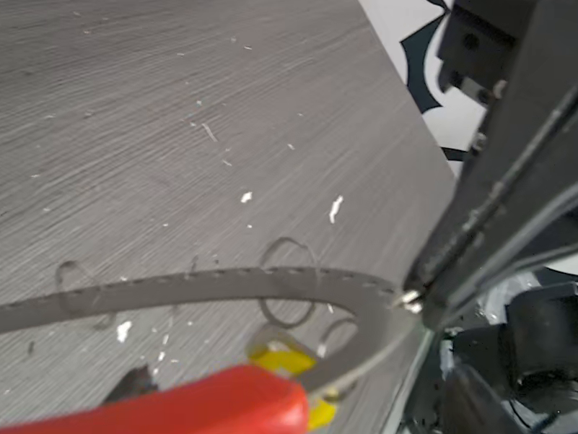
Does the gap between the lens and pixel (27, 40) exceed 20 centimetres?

yes

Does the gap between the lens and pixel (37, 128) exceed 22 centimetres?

yes

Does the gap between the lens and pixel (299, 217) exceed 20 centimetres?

yes

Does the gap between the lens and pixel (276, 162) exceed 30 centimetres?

yes

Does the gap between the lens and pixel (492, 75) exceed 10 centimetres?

yes

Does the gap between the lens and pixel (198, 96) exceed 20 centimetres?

yes

